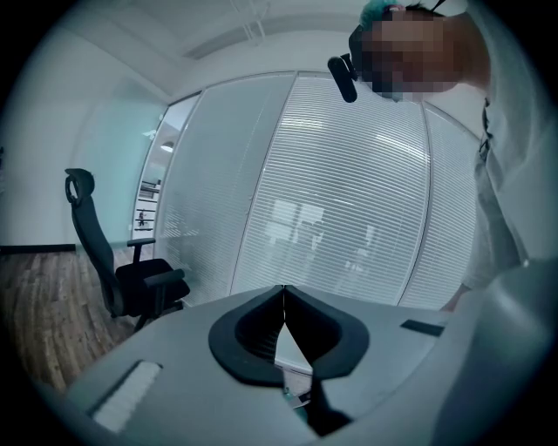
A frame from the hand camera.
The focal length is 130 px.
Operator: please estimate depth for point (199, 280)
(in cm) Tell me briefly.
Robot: 95.5 centimetres or so.
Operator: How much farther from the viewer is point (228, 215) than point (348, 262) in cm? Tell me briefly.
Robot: About 20.7 centimetres.
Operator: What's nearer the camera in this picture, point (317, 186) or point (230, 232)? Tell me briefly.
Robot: Point (317, 186) sits closer.
